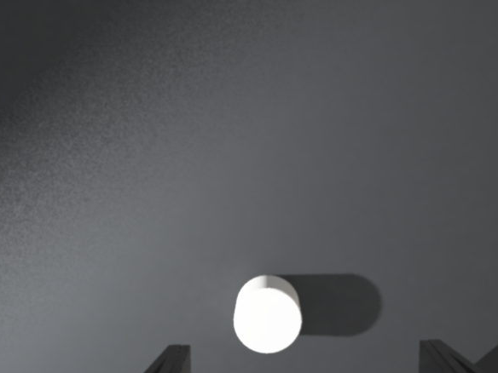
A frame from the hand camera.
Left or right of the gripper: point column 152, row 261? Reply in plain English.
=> I'm going with left.
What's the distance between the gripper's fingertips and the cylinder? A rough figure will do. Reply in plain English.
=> Something like 27 cm.
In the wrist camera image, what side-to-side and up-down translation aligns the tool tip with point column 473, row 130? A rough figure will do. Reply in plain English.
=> Adjust 17 cm right and 6 cm up.
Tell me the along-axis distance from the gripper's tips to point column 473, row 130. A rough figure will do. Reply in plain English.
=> Close to 30 cm.
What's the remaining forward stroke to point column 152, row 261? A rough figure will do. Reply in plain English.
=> Roughly 30 cm ahead of the tips.
